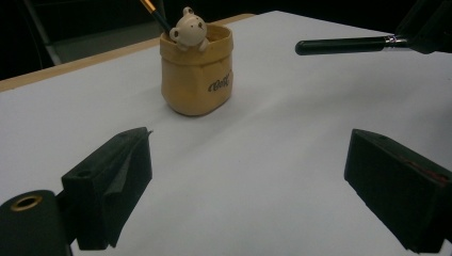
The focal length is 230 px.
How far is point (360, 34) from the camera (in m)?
0.470
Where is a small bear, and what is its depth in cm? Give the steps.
Position in the image: (189, 33)
Opposite edges: (178, 21), (205, 49)
Apparent size = √((205 - 178)² + (49 - 21)²) = 39 px
Physical size ≈ 3.2 cm
Distance = focal length × physical size / apparent size = 230 × 3.2 / 39 = 18.9 cm
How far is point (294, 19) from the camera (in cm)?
56.0
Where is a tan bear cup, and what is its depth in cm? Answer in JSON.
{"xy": [196, 66], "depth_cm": 22.1}
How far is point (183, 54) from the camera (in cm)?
21.5
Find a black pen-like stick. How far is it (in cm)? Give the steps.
Position in the image: (365, 45)
Opposite edges: (295, 48), (406, 42)
Apparent size = √((406 - 295)² + (48 - 42)²) = 111 px
Physical size ≈ 9.5 cm
Distance = focal length × physical size / apparent size = 230 × 9.5 / 111 = 19.7 cm
